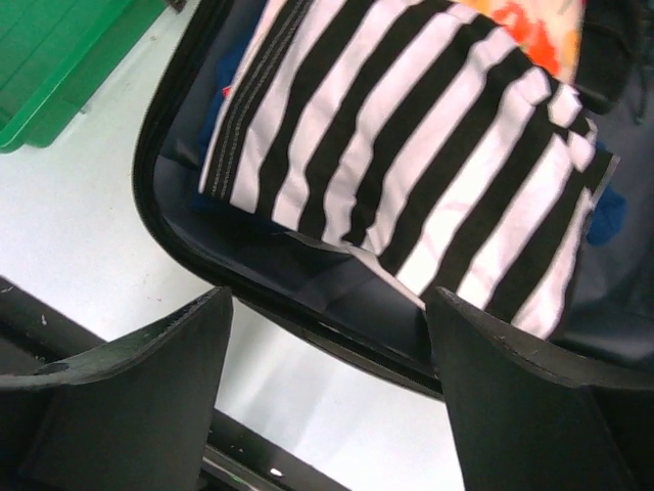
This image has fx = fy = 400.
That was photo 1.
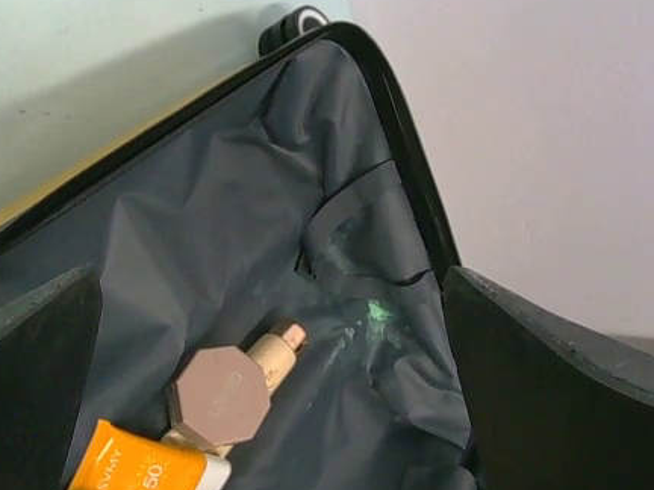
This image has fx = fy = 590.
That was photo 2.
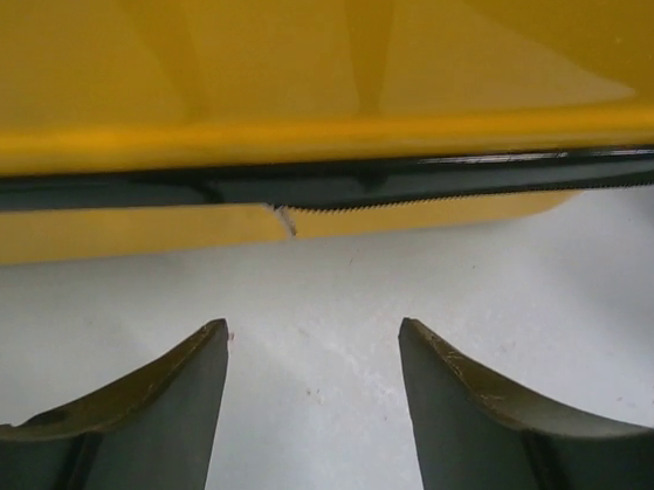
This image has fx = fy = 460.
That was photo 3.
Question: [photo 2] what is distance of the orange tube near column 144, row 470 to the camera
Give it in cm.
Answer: I'd say 35.1 cm.

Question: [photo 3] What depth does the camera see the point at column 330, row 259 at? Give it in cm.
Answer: Depth: 24.0 cm.

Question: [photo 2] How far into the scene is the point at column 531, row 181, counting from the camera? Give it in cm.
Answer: Somewhere near 63.4 cm.

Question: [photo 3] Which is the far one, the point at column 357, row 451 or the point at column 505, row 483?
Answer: Probably the point at column 357, row 451.

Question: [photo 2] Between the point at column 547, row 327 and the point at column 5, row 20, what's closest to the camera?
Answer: Closer: the point at column 547, row 327

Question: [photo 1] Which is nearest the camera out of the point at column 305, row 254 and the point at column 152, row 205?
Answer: It's the point at column 152, row 205.

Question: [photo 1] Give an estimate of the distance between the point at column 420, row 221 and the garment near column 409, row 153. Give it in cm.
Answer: Looks like 4.4 cm.

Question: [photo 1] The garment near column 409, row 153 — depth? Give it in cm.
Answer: 25.6 cm from the camera.

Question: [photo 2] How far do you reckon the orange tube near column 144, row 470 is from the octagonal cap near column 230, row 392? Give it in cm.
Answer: Straight line: 7.6 cm.

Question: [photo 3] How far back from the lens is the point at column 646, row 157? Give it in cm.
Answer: 12.9 cm.

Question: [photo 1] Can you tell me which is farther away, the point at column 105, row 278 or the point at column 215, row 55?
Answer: I think the point at column 105, row 278.

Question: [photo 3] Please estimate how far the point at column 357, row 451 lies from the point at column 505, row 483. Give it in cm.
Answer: That's roughly 17.1 cm.

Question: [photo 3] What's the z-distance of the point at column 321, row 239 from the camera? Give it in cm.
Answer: 24.2 cm or so.

